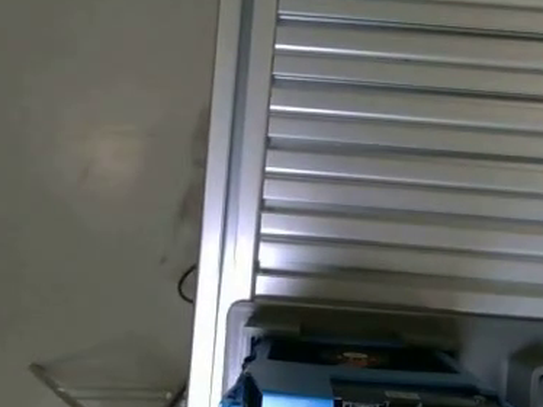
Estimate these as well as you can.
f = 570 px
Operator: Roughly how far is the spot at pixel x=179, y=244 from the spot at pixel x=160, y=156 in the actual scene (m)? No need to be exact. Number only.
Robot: 0.2
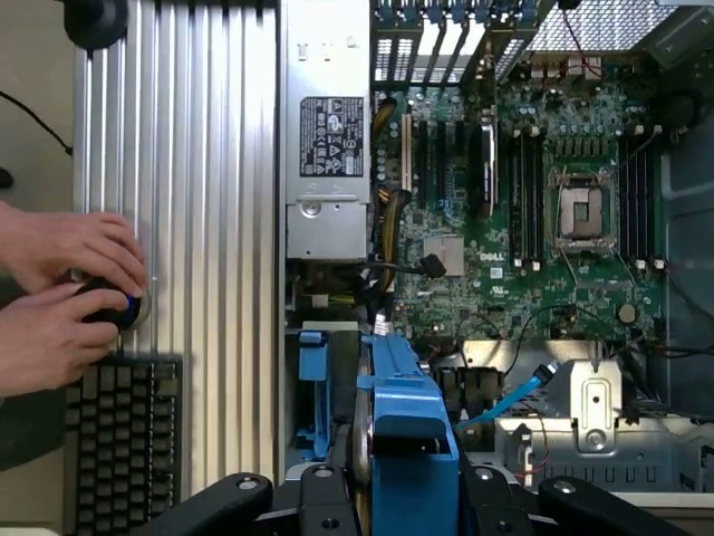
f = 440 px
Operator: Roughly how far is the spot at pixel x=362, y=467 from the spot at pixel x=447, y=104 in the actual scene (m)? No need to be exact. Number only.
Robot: 0.5
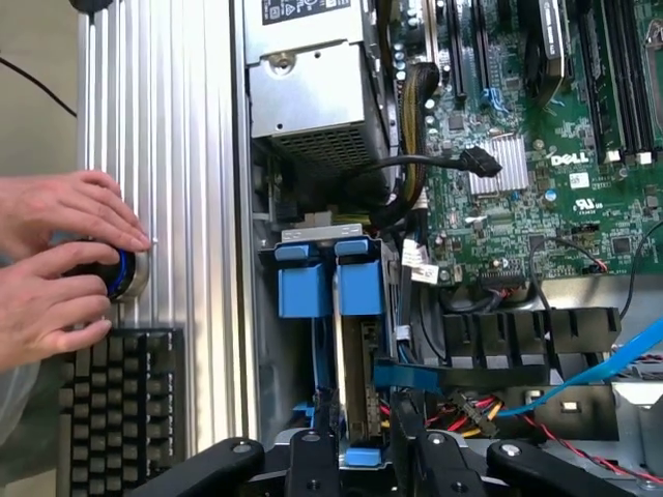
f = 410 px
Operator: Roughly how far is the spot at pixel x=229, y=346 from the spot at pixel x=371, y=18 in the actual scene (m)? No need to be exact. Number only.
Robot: 0.3
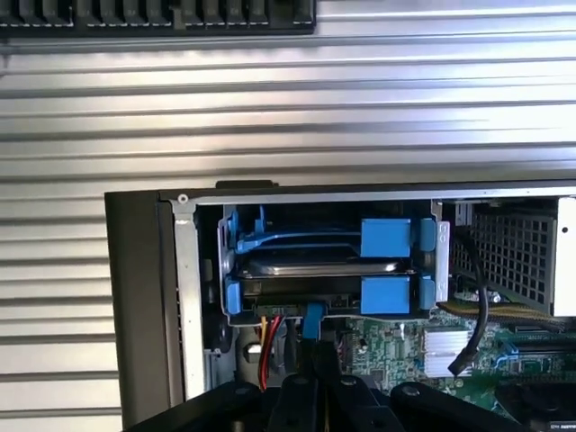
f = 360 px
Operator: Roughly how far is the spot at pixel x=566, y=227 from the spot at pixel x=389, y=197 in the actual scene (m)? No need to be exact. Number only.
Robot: 0.1
